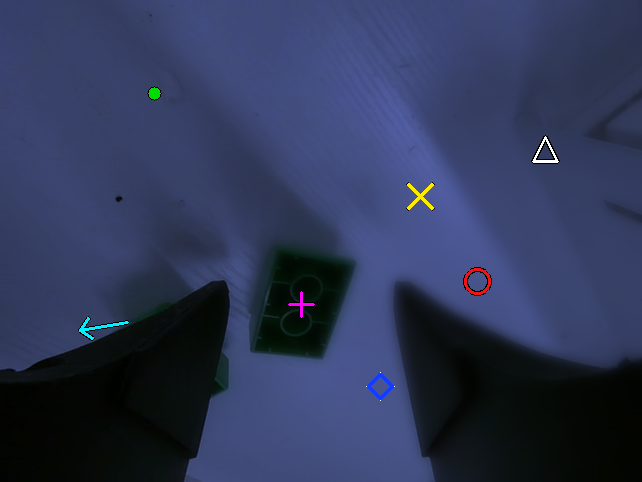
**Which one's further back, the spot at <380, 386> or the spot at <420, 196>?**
The spot at <380, 386>

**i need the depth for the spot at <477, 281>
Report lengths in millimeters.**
Around 196 millimeters

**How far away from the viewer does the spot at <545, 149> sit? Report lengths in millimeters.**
Around 156 millimeters

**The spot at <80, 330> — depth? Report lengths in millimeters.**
Around 164 millimeters

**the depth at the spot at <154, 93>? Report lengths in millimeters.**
Around 133 millimeters

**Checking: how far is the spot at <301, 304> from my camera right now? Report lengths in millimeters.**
Around 158 millimeters

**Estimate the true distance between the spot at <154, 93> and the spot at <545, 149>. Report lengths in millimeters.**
Around 149 millimeters

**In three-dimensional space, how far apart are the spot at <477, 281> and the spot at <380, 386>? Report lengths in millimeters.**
Around 76 millimeters

